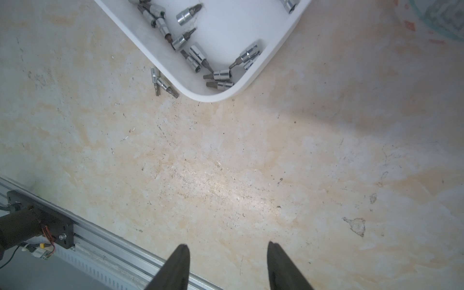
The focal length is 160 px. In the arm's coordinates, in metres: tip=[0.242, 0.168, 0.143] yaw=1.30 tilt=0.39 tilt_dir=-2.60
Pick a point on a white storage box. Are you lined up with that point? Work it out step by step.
White storage box: at (231, 23)
Going straight down, the gripper lands at: (258, 173)
Gap right in the picture ≈ -0.040 m
Gap up in the picture ≈ 0.173 m
Picture right, in the arm's axes = (cos(yaw), sin(yaw)) = (cos(1.30), sin(1.30)) = (0.267, 0.964)
Picture up, in the arm's axes = (-sin(yaw), cos(yaw)) = (-0.964, 0.267)
Move = gap right × picture right + gap up × picture up = -0.040 × (0.267, 0.964) + 0.173 × (-0.964, 0.267) = (-0.177, 0.008) m
Goal = tip + move = (0.242, 0.168) + (-0.177, 0.008) = (0.065, 0.176) m
Distance to move = √((-0.177)² + 0.008²) = 0.177 m
Lined up (within 0.02 m)? 0.177 ≥ 0.02, so no
